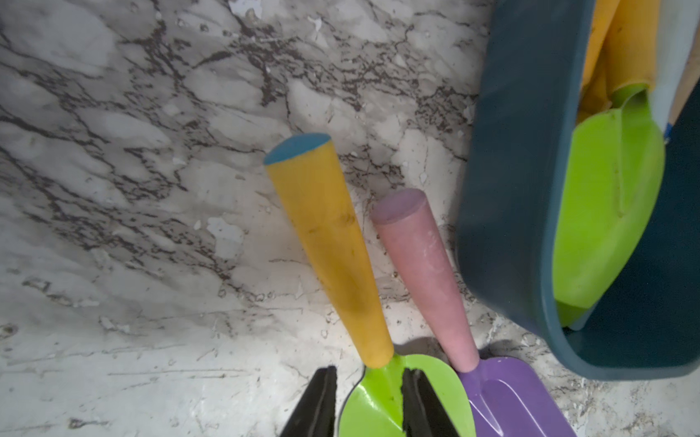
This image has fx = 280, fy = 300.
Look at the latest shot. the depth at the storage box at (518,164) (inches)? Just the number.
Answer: 4.4
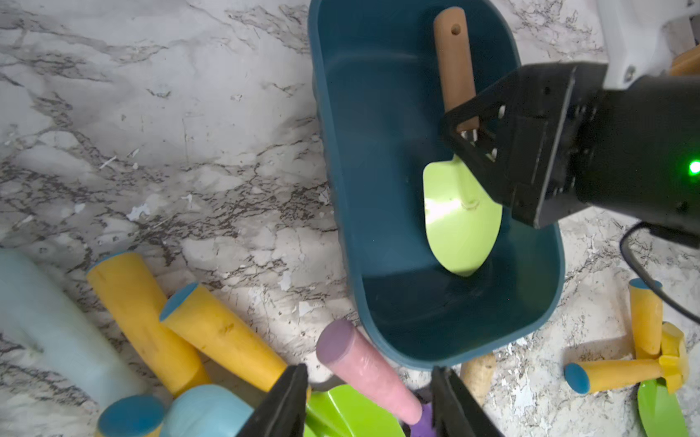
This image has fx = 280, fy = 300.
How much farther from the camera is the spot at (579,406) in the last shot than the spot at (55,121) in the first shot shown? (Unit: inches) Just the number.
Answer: 6.4
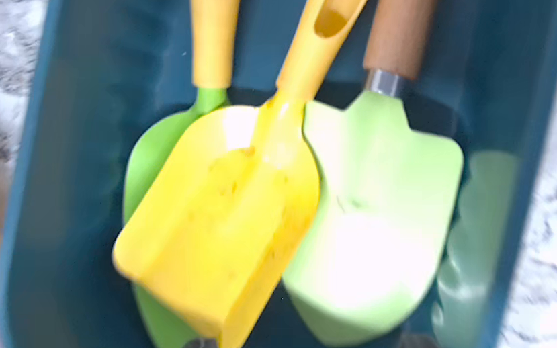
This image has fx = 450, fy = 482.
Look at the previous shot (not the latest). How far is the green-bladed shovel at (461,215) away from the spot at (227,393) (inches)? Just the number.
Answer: 7.6
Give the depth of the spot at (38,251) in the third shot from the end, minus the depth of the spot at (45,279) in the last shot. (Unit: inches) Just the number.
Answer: -3.0
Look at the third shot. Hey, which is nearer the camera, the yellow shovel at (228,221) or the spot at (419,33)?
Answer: spot at (419,33)
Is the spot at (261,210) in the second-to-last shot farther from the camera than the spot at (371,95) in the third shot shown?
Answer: Yes
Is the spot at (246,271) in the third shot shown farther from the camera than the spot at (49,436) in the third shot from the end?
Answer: Yes
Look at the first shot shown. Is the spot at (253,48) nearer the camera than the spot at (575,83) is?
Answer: No
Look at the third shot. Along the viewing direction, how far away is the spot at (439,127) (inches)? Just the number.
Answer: 7.3
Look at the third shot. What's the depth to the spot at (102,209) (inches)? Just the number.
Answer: 7.8
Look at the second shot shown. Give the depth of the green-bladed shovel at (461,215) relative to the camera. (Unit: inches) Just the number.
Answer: 8.6
